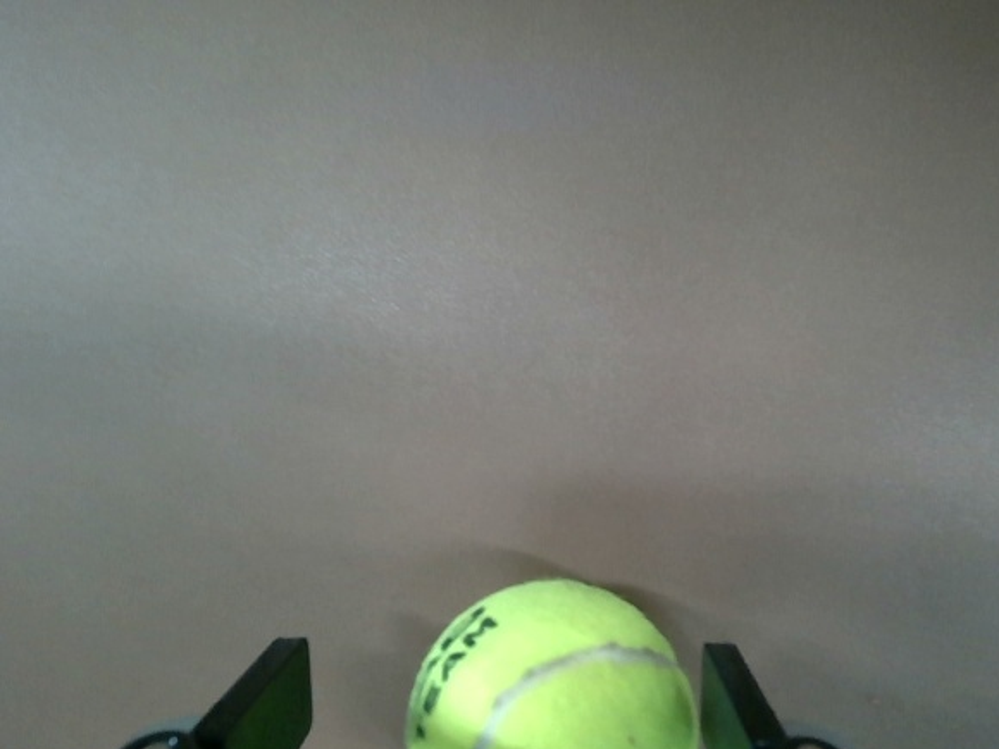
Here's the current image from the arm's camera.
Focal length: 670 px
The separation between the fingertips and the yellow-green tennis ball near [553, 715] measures 3.3 cm.
